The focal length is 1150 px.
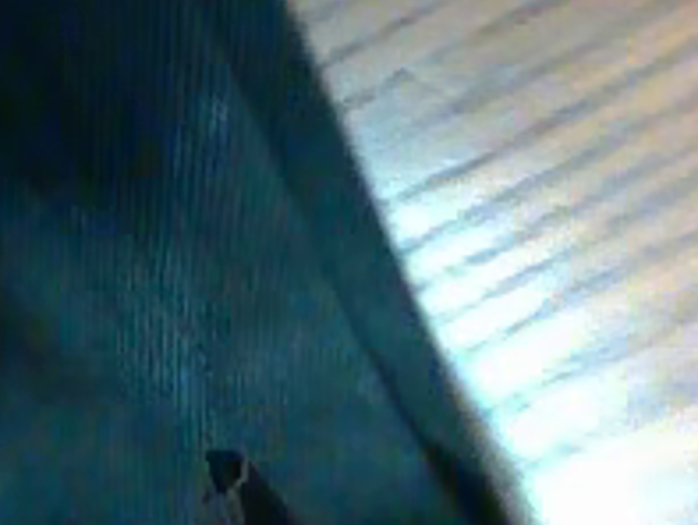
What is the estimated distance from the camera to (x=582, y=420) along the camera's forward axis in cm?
13.6

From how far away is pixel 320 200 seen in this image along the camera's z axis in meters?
0.12

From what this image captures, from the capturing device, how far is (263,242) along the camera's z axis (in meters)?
0.12

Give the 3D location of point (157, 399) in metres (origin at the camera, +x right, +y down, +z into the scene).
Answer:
(-0.020, 0.014, 0.122)

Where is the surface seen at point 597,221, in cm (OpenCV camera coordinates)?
(2.4, -0.5, 12.4)

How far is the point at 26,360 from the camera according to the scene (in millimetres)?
116

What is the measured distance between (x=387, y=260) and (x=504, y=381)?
0.067ft

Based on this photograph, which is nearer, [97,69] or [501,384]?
[97,69]

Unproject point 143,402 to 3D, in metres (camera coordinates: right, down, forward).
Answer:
(-0.022, 0.015, 0.122)

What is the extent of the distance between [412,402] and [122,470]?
3.2cm

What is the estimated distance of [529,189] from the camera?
12.1 cm

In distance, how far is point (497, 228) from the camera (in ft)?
0.40

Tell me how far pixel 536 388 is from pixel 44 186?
0.06m

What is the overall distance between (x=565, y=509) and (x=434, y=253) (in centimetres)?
3.7

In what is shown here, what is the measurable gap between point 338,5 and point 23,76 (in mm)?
30

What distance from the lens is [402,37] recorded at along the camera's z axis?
0.361ft

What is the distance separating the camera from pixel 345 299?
0.12 m

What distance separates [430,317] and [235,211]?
0.080ft

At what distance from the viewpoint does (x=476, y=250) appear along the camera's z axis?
12.3cm
